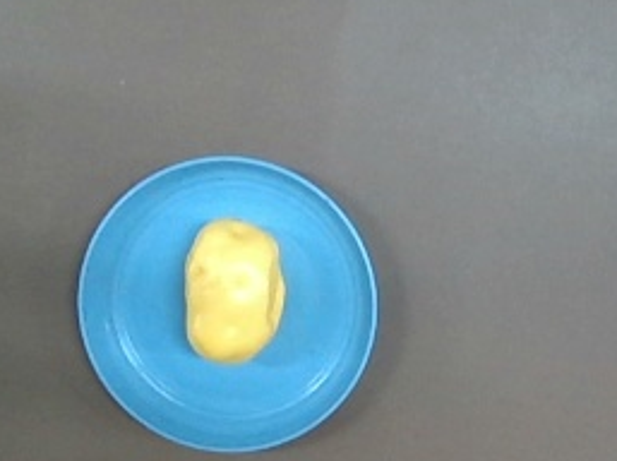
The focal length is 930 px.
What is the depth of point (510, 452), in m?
0.653
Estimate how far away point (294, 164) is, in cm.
62.7
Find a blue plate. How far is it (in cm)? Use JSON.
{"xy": [265, 402], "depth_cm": 63.7}
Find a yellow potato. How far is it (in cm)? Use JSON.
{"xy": [234, 282], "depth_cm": 58.5}
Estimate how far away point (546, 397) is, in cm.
64.8
